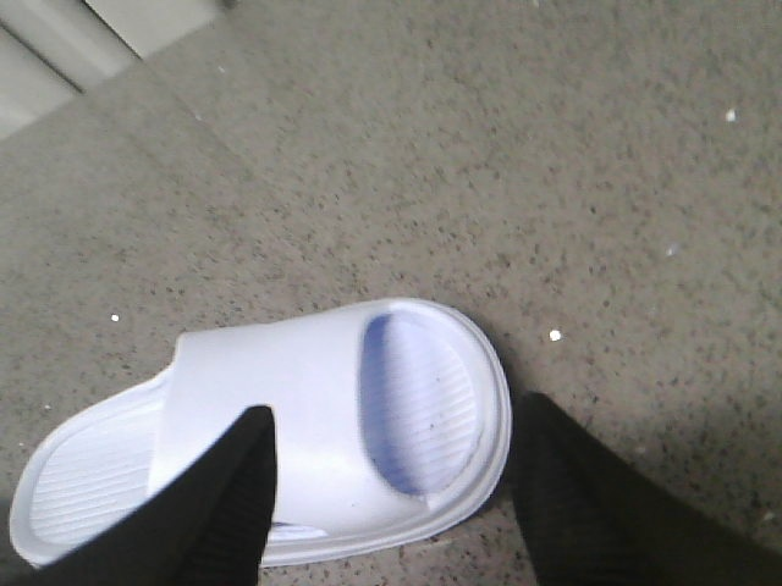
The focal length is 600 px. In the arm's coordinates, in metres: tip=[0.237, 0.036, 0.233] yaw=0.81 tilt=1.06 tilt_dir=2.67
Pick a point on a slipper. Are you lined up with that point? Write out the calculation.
Slipper: pixel (384, 391)
Going straight down, the gripper lands at: (557, 550)
Error right in the image ≈ -0.052 m
Error up in the image ≈ 0.060 m
Image right, in the arm's axes = (cos(yaw), sin(yaw)) = (cos(0.81), sin(0.81)) = (0.689, 0.724)
Image up, in the arm's axes = (-sin(yaw), cos(yaw)) = (-0.724, 0.689)
Move = error right * image right + error up * image up = -0.052 * (0.689, 0.724) + 0.060 * (-0.724, 0.689) = (-0.079, 0.004) m
Target = tip + move = (0.237, 0.036) + (-0.079, 0.004) = (0.158, 0.040) m
Distance to move = sqrt((-0.079)^2 + 0.004^2) = 0.079 m
Lined up (within 0.02 m)? 0.079 >= 0.02, so no
